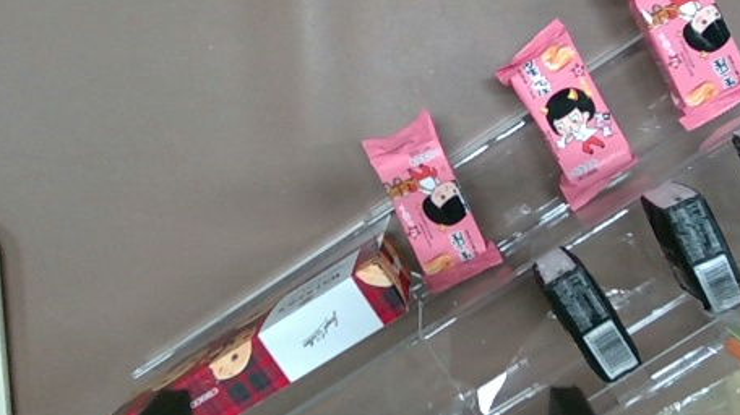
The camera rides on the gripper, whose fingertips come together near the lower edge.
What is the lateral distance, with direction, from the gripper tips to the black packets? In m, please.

From here, 0.169 meters to the right.

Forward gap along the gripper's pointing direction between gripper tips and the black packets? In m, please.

0.207 meters.

